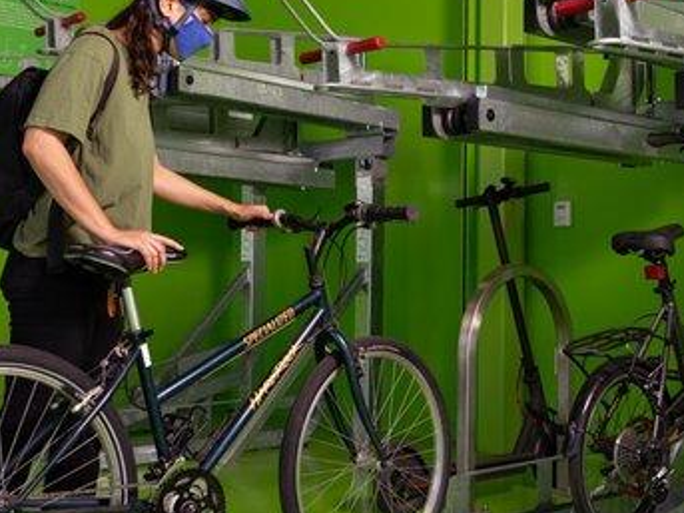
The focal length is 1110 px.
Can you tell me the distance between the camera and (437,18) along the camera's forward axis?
503 cm

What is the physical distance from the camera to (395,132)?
155 inches

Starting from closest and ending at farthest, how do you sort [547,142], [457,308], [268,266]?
[547,142]
[457,308]
[268,266]

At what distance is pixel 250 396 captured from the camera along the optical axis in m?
2.61

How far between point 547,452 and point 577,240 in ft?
3.70

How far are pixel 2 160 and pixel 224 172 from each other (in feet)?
6.72

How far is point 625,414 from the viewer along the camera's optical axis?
9.75ft

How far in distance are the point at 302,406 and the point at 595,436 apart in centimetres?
77

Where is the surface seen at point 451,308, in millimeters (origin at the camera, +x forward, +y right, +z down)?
(4913, 486, 230)

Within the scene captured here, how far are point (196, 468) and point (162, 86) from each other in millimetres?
1303

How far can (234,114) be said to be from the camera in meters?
4.58

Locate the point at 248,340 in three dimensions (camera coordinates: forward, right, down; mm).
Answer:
(2517, -212, 190)

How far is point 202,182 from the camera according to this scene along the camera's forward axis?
18.0 ft

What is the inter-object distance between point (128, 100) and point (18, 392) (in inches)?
25.6

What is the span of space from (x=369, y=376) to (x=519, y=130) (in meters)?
0.83

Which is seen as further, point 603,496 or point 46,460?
point 603,496

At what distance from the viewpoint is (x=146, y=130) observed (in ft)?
7.97

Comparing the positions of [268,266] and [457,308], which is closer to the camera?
[457,308]

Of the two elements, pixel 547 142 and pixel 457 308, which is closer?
pixel 547 142

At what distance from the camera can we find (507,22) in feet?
15.1

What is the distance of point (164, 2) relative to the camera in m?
2.40

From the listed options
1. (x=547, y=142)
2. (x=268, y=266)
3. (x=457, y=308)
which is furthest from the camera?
(x=268, y=266)

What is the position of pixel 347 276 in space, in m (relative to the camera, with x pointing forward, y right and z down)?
(4.25, 0.02, 0.08)
